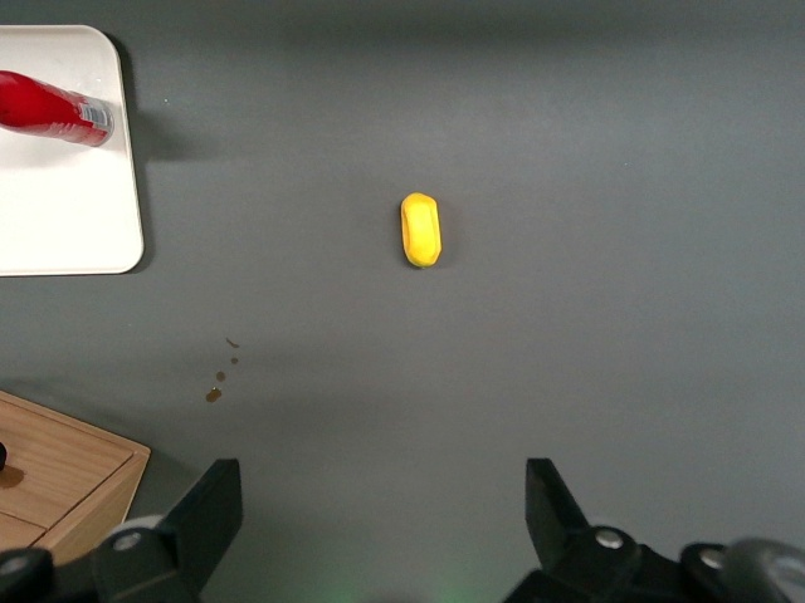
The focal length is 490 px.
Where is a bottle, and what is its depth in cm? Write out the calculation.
Pixel: (34, 107)
Opposite edges: (48, 136), (59, 89)
Apparent size = √((59 − 48)² + (136 − 89)²) = 48 px
True size ≈ 4.5 cm
Distance from the camera = focal length × true size ÷ apparent size = 490 × 4.5 ÷ 48 = 45.9 cm
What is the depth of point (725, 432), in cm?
63.5
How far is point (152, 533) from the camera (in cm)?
10.2
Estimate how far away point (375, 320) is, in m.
0.589
